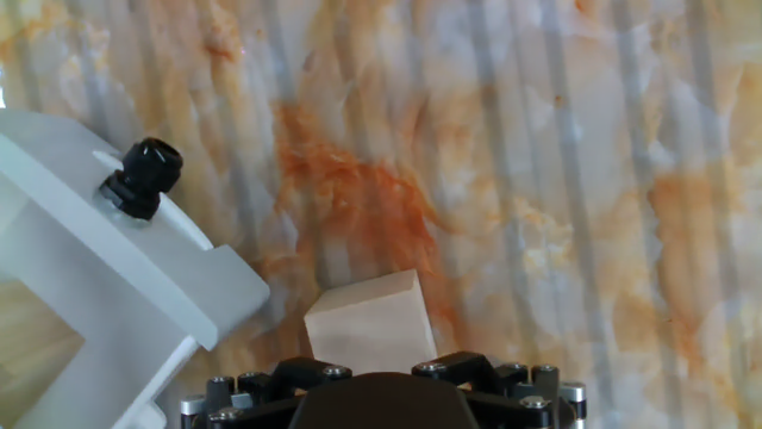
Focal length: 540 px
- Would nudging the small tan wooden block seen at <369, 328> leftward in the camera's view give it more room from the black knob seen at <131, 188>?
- No.
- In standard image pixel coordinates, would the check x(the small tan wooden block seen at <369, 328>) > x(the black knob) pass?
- Yes.
